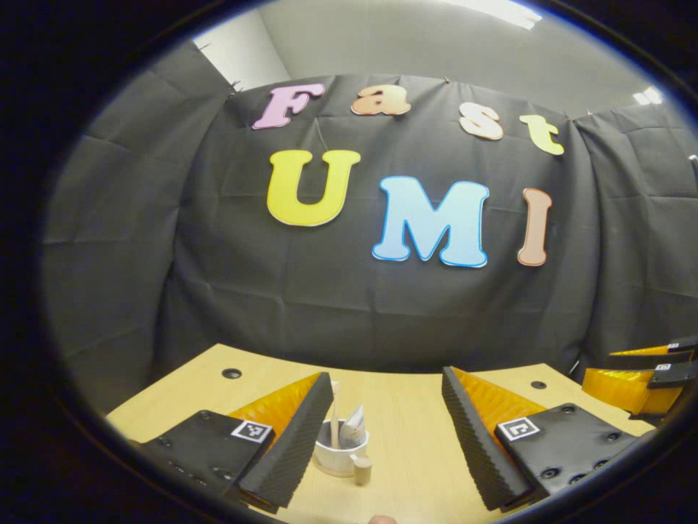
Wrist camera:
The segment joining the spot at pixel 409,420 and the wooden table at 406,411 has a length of 4.3 centimeters.
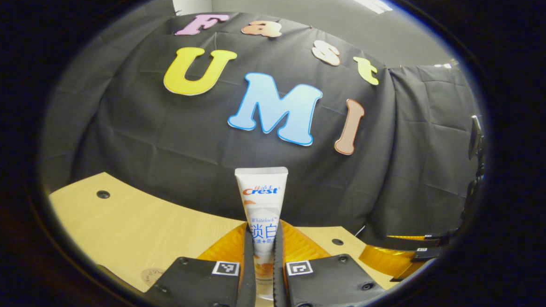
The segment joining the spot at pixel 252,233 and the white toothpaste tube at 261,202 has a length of 3.4 centimeters.
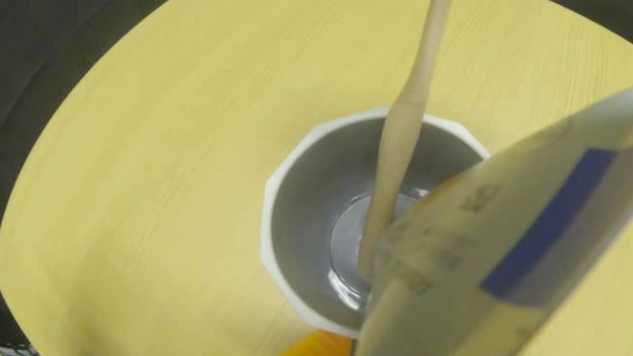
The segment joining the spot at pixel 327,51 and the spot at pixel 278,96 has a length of 6.4 centimeters.
